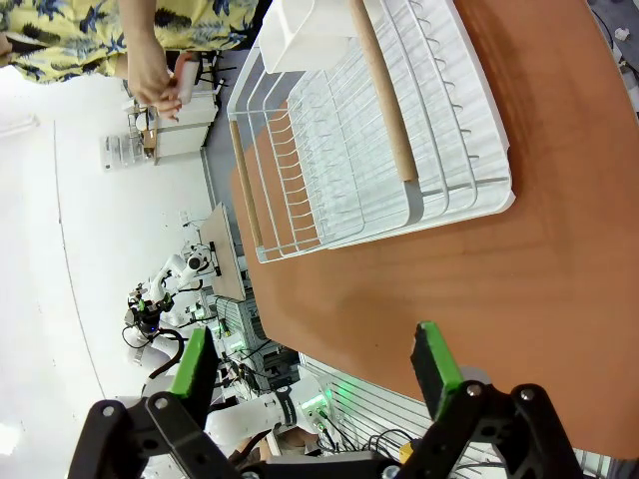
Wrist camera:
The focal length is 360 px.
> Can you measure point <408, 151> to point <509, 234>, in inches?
6.5 in
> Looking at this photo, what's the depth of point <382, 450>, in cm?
82.0 cm
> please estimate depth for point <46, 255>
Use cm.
398.1 cm
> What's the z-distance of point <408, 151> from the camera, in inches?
10.0 in
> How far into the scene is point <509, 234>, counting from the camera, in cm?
33.8 cm
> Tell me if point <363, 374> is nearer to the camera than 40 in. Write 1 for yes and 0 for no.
1
